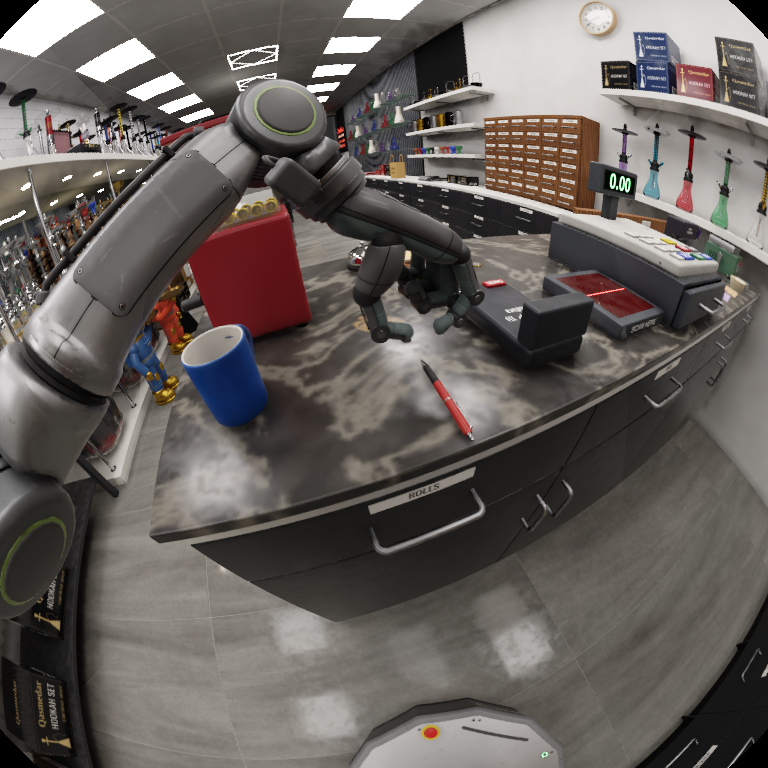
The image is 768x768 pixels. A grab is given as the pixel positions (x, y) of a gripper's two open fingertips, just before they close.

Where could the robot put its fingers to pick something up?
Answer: [[431, 401], [456, 393]]

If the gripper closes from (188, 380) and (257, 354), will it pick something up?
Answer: Yes

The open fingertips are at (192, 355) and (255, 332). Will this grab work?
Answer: No

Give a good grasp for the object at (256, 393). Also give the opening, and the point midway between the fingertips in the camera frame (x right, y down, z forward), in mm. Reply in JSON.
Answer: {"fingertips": [[188, 383], [255, 348]], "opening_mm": 90, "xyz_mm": [-184, -21, 321]}

